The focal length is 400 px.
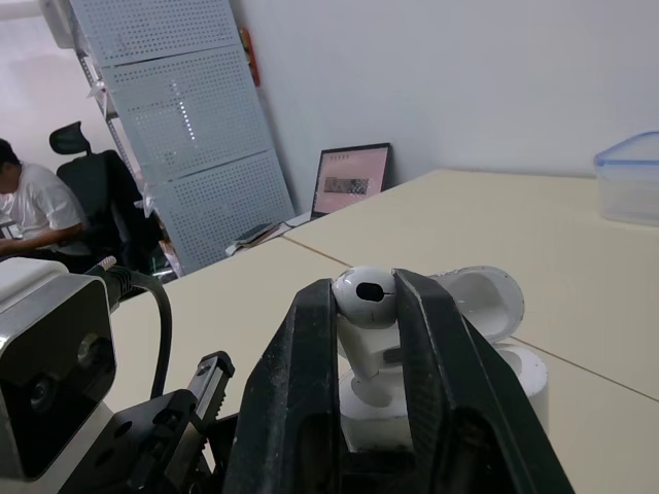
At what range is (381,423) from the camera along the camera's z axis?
0.325 feet

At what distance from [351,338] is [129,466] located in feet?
0.24

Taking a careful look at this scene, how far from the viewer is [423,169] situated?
2.910 ft

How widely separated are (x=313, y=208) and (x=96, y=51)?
2.483ft

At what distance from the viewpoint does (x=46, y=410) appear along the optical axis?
0.10m

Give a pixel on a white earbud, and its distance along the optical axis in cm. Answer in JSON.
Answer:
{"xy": [368, 294], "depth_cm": 9.3}

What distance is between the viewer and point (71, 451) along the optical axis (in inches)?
4.39

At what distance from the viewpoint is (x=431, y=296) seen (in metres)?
0.08

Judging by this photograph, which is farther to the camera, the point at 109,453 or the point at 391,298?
the point at 109,453

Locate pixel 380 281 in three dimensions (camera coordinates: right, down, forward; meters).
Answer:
(0.012, 0.008, 0.095)

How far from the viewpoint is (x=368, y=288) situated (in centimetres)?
9.5

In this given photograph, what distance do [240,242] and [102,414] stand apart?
1076mm

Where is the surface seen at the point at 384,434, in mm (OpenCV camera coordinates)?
(13, 46, 100)

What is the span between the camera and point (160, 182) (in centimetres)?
129.2

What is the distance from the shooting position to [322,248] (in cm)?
62.6

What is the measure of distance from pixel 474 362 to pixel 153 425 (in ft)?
0.35

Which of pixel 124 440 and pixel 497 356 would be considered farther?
pixel 124 440

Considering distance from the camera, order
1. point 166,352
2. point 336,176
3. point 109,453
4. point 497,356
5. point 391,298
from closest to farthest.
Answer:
point 497,356
point 391,298
point 109,453
point 166,352
point 336,176

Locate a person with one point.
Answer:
[27,206]
